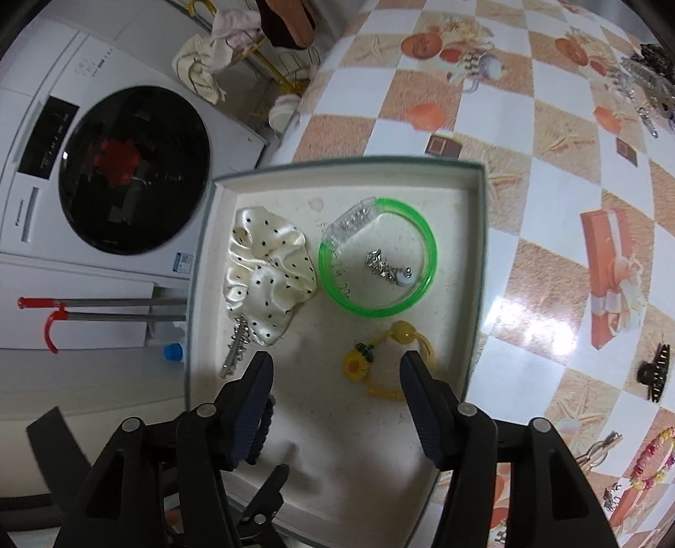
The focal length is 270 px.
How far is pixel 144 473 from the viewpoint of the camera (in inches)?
1.70

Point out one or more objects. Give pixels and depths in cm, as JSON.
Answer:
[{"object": "checkered tablecloth", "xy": [542, 164], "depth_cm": 14.1}, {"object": "small brooch", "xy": [385, 266], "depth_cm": 17.2}]

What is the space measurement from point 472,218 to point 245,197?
18.9 centimetres

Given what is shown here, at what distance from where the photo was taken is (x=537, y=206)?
14.2 centimetres

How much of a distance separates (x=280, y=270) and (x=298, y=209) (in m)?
0.064

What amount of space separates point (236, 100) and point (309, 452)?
1.245 m

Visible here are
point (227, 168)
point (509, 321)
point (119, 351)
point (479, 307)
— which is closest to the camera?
point (479, 307)

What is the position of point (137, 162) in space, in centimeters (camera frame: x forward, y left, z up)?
(54.2, 53.4, 31.0)

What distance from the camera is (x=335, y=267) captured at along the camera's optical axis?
0.613 ft

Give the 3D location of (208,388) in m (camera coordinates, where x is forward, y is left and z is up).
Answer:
(0.218, 0.121, -0.106)

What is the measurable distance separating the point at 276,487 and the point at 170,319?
636 millimetres

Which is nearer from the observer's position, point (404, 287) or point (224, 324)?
point (404, 287)

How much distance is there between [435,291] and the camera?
16.1cm

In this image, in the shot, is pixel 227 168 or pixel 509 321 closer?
pixel 509 321

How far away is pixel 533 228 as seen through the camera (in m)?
0.142

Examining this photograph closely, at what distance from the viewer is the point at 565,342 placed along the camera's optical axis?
0.409 ft

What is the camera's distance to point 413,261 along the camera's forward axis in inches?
6.58
